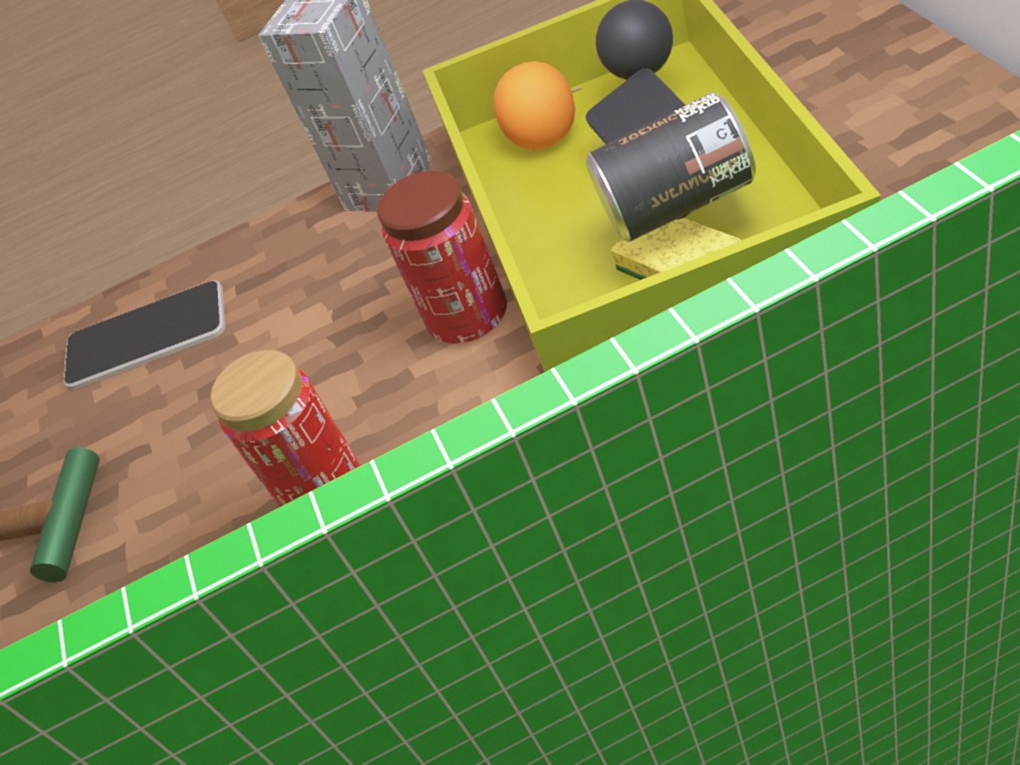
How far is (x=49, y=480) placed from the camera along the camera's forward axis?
36.46 inches

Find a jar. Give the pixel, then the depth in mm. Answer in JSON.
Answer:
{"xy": [280, 425], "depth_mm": 719}

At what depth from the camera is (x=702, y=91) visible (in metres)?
1.025

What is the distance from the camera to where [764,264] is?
40.4cm

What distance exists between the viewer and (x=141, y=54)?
317.1 cm

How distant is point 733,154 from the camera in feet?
2.654

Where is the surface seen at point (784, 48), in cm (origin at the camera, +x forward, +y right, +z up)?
(103.9, 25.5, 31.1)

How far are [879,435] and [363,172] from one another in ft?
2.115

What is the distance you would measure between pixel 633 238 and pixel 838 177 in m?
0.155

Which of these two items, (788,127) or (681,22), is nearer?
(788,127)

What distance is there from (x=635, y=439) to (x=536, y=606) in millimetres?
90

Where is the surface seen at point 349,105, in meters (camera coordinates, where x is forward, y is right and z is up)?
(0.946, -0.136, 0.235)

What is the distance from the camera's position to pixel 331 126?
97.4 cm

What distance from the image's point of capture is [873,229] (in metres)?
0.401

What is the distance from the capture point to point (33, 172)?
9.506ft

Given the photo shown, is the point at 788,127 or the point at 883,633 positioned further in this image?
the point at 788,127

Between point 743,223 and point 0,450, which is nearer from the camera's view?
point 743,223

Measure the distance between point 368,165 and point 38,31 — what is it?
115.90 inches
